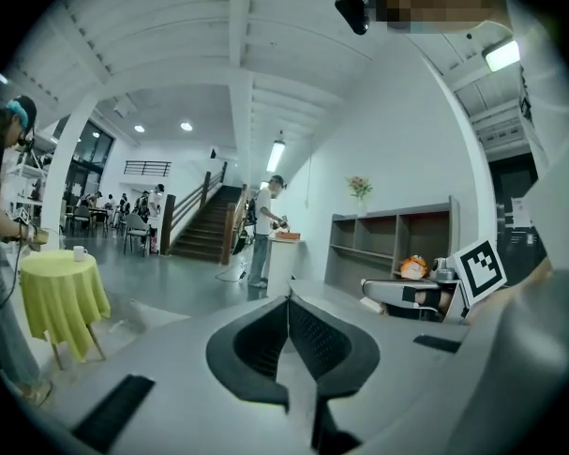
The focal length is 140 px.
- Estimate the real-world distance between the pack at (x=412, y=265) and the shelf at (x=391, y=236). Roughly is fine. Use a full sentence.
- Measured in 3D, the distance from the pack at (x=412, y=265) to the shelf at (x=391, y=236) is 0.3 metres.
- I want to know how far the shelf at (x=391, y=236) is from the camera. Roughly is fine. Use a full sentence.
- In camera coordinates, the shelf at (x=391, y=236) has a depth of 0.7 metres.
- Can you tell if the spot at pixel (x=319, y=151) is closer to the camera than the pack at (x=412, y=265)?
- No
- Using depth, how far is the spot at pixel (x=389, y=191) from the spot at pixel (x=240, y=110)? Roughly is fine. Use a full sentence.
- As the crow flies, the spot at pixel (x=389, y=191) to the spot at pixel (x=240, y=110) is 2.1 metres.
